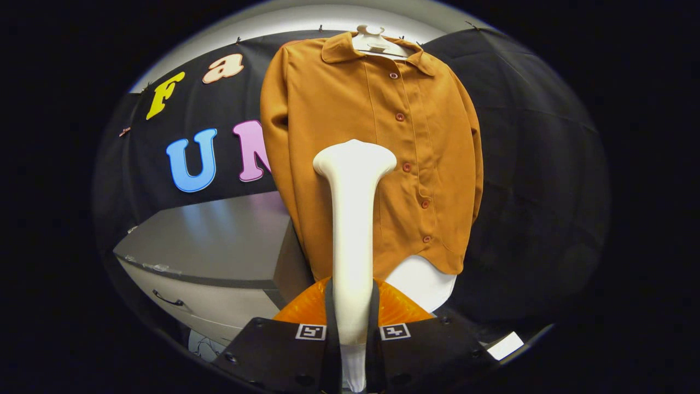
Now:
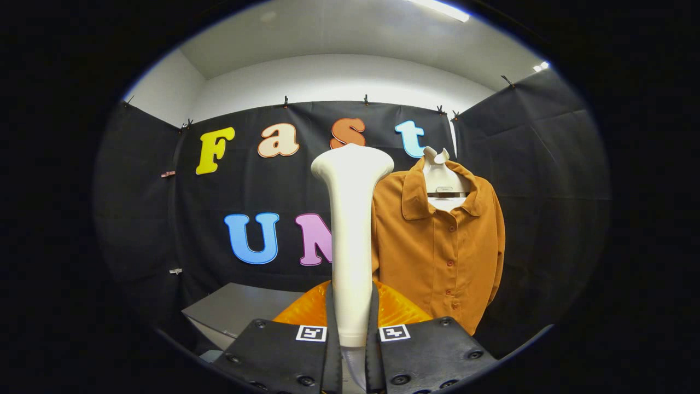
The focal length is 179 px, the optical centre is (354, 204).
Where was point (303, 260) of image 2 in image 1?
[242, 175]
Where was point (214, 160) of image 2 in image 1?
[162, 101]
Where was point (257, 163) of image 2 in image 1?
[200, 90]
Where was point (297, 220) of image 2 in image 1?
[235, 129]
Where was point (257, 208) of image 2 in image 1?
[196, 128]
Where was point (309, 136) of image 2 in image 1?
[255, 58]
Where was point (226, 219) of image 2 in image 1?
[168, 149]
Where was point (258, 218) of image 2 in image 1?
[196, 137]
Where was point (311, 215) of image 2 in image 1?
[250, 122]
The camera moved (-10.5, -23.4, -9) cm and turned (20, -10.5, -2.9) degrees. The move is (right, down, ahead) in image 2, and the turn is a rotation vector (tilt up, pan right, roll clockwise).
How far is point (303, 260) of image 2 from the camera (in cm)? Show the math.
Match in image 1: (242, 175)
Lens distortion: too large to triangulate
Depth by eye ≈ 85.9 cm
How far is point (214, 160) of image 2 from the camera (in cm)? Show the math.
Match in image 1: (162, 101)
Lens distortion: too large to triangulate
Depth by eye ≈ 78.1 cm
